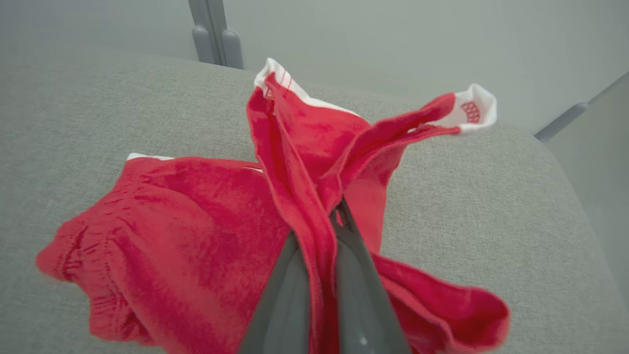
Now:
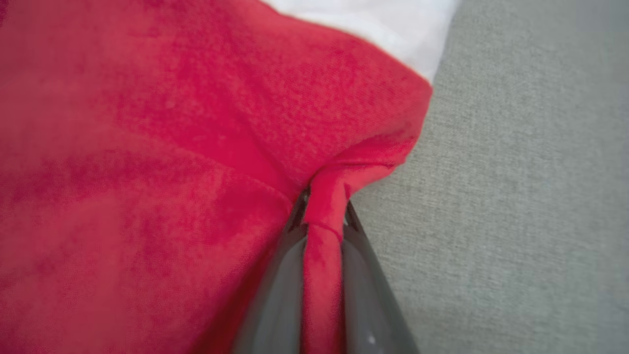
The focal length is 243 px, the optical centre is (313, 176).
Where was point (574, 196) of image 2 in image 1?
[403, 244]
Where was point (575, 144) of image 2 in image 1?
[403, 212]
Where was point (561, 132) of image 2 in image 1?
[394, 206]
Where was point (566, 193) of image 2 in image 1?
[397, 243]
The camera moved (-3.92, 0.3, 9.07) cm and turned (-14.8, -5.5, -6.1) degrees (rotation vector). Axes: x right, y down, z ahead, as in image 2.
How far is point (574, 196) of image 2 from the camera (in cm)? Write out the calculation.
Match in image 1: (403, 244)
Lens distortion: too large to triangulate
Depth ≈ 11.7 cm
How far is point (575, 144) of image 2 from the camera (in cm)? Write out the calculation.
Match in image 1: (403, 212)
Lens distortion: too large to triangulate
Depth ≈ 12.5 cm
